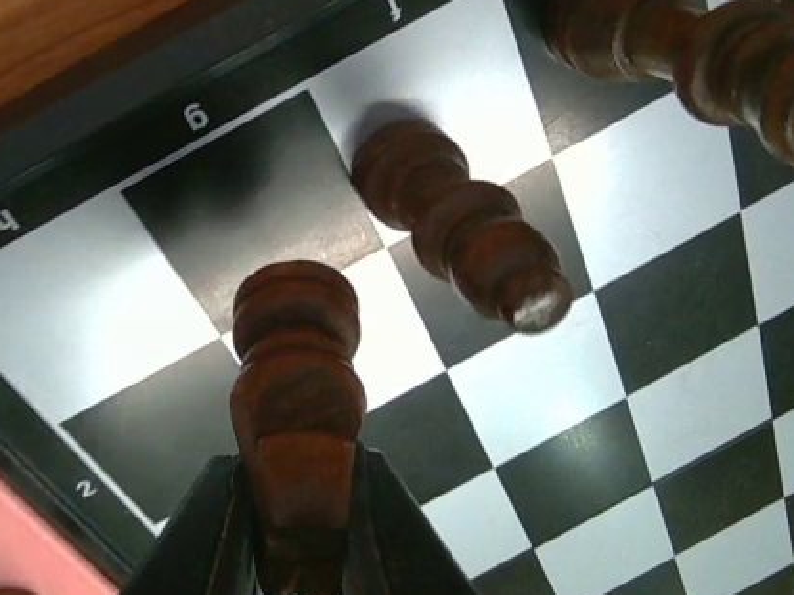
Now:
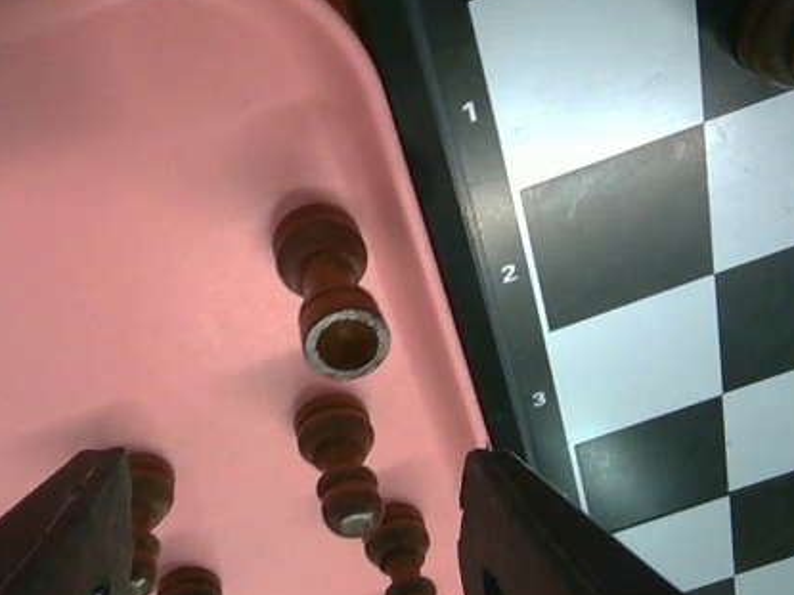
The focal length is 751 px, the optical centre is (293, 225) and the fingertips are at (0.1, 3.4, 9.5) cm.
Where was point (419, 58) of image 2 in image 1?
out of view
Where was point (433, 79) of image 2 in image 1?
out of view
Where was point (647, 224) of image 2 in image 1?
[206, 423]
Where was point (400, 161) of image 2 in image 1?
out of view
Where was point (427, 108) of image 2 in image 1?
out of view
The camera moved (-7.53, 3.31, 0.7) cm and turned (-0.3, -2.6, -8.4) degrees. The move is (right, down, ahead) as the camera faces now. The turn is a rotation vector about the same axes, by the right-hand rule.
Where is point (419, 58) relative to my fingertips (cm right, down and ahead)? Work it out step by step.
Match in image 1: out of view, so can't triangulate
Depth by eye ~ 10.9 cm
Right of the camera = (x - centre x) * depth / focal length = (419 - 293) * 10.9 / 751 = 1.8 cm
Down from the camera = (y - centre y) * depth / focal length = (58 - 225) * 10.9 / 751 = -2.4 cm
From the fingertips = (right, down, depth) - fingertips = (1.8, -2.4, 10.9) - (0.1, 3.4, 9.5) = (1.7, -5.8, 1.4) cm
Would closing now pinch that exact spot? no
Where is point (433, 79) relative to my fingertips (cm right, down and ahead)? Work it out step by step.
Match in image 1: out of view, so can't triangulate
Depth by eye ~ 11.1 cm
Right of the camera = (x - centre x) * depth / focal length = (433 - 293) * 11.1 / 751 = 2.1 cm
Down from the camera = (y - centre y) * depth / focal length = (79 - 225) * 11.1 / 751 = -2.2 cm
From the fingertips = (right, down, depth) - fingertips = (2.1, -2.2, 11.1) - (0.1, 3.4, 9.5) = (2.0, -5.6, 1.6) cm
Would closing now pinch that exact spot? no
